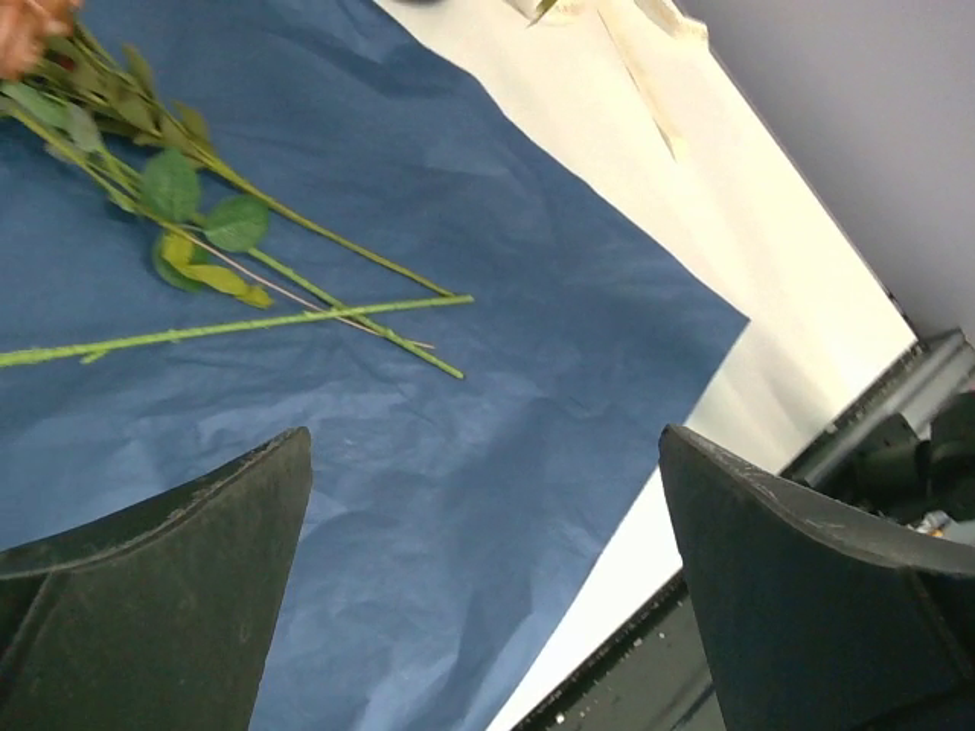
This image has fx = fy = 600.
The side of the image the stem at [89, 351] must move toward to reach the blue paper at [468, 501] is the right.
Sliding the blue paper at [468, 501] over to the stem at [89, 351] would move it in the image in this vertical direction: up.
